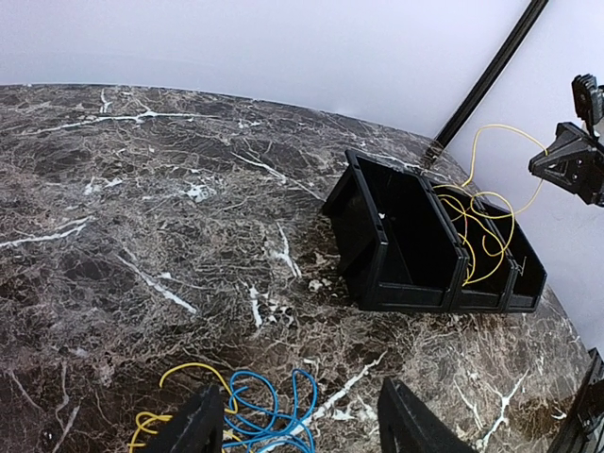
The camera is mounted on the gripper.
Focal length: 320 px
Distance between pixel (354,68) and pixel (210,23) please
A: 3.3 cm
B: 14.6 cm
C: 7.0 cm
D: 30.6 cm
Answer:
D
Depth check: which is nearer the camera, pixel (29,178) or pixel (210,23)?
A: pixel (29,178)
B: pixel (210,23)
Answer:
A
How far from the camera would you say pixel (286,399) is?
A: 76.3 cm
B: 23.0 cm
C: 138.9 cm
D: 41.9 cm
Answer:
B
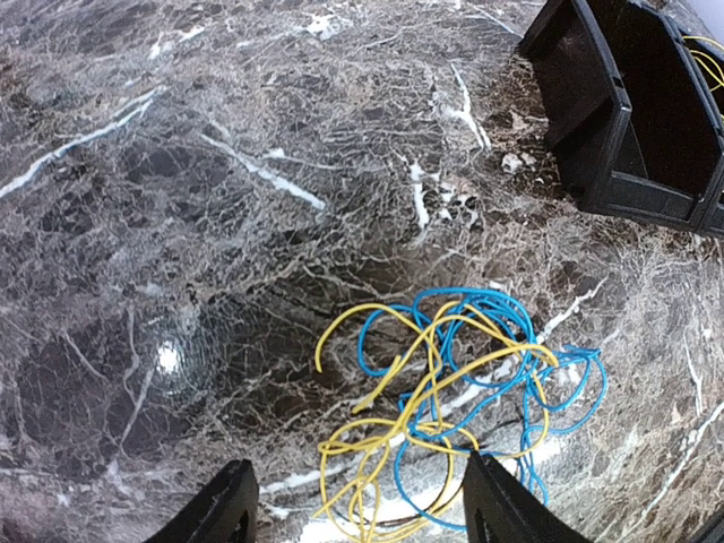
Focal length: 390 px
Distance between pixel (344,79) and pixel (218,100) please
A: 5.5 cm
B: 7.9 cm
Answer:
B
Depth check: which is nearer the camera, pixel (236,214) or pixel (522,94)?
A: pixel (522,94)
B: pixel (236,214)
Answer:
B
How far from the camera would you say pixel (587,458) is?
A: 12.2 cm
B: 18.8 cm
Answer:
B
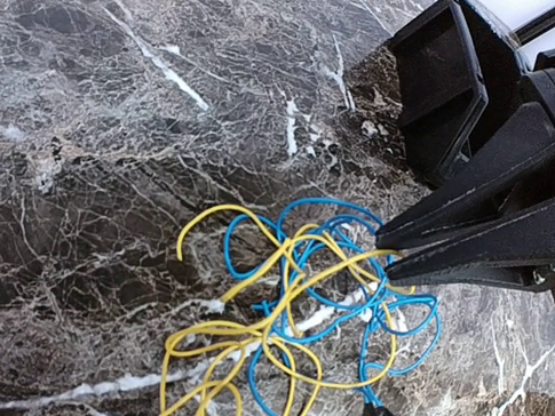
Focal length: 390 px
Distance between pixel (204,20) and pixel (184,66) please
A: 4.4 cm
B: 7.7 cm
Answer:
A
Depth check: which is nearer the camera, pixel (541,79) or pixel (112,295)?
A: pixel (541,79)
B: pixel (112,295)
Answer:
A
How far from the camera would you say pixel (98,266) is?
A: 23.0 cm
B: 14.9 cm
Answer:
B
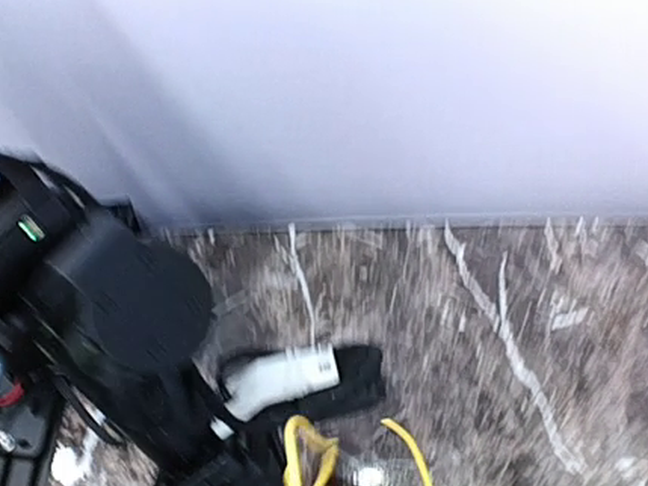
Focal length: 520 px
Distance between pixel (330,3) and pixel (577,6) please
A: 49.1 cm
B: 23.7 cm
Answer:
B
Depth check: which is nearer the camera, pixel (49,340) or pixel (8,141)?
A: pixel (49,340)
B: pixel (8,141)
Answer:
A
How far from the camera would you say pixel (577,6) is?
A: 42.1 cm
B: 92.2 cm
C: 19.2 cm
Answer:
A
